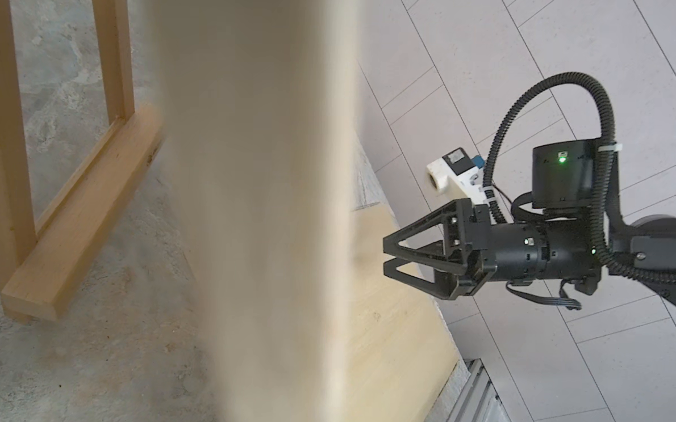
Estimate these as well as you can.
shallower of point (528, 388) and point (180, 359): point (180, 359)
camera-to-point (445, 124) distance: 73.9 cm
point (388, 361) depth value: 47.0 cm
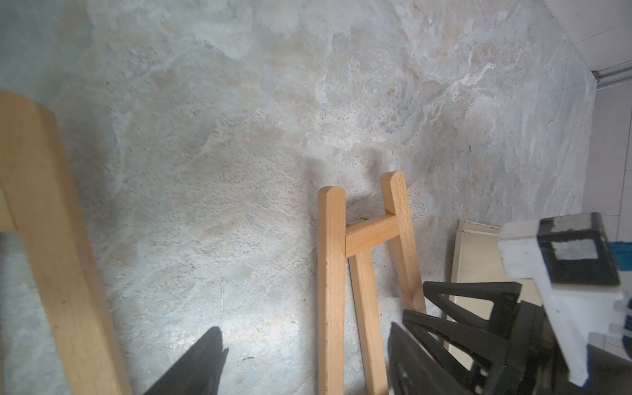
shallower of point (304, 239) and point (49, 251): point (49, 251)
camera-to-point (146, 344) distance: 14.4 cm
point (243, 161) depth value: 16.6 cm
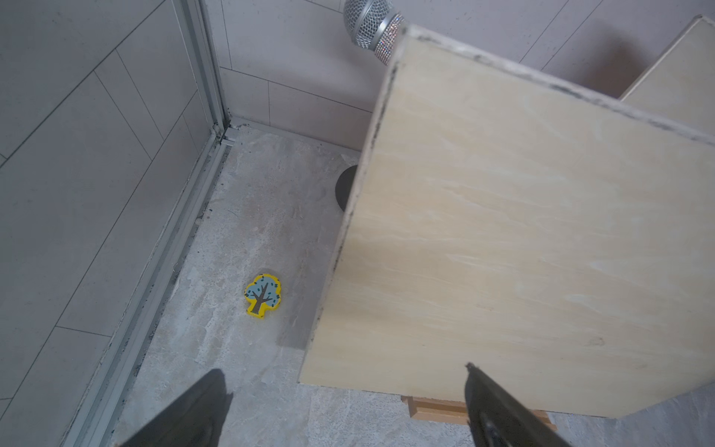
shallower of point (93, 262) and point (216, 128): point (93, 262)
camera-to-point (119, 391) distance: 28.1 cm
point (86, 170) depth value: 25.4 cm
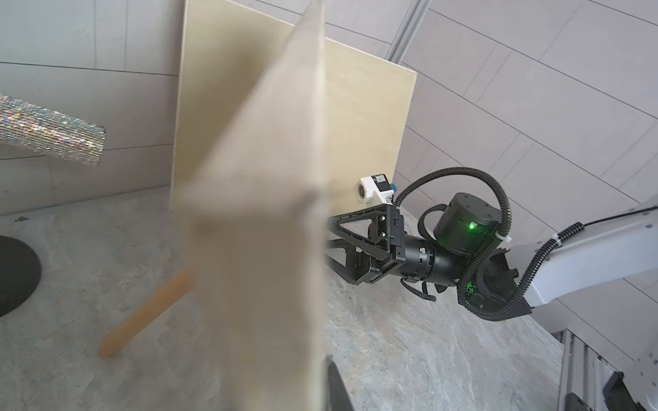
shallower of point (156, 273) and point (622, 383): point (156, 273)
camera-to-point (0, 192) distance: 37.7 cm
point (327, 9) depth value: 59.7 cm
